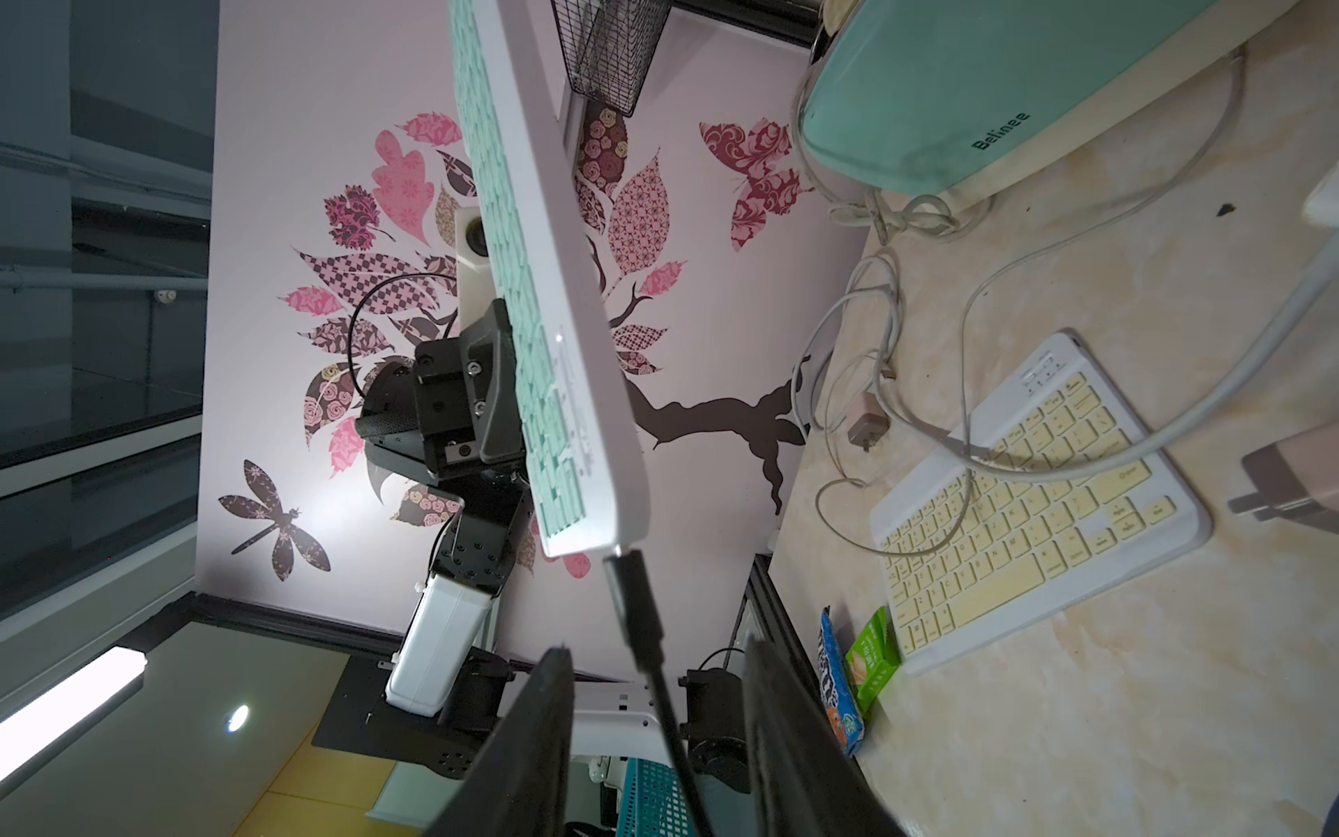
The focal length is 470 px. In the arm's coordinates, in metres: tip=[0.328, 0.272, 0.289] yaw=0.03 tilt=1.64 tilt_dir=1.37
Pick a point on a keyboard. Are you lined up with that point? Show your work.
Keyboard: pixel (1048, 542)
Going straight down, the gripper lands: right of the image
Gap right in the image ≈ 0.000 m
Gap up in the image ≈ 0.196 m
Image right, in the arm's axes = (cos(yaw), sin(yaw)) = (cos(0.03), sin(0.03)) = (1.000, 0.030)
Image up, in the arm's axes = (-sin(yaw), cos(yaw)) = (-0.030, 1.000)
Move = gap right × image right + gap up × image up = 0.000 × (1.000, 0.030) + 0.196 × (-0.030, 1.000) = (-0.006, 0.196) m
Target = tip + move = (0.328, 0.272) + (-0.006, 0.196) = (0.322, 0.468) m
Length of the move = √((-0.006)² + 0.196²) = 0.196 m
Lined up (within 0.02 m)? 0.196 ≥ 0.02, so no
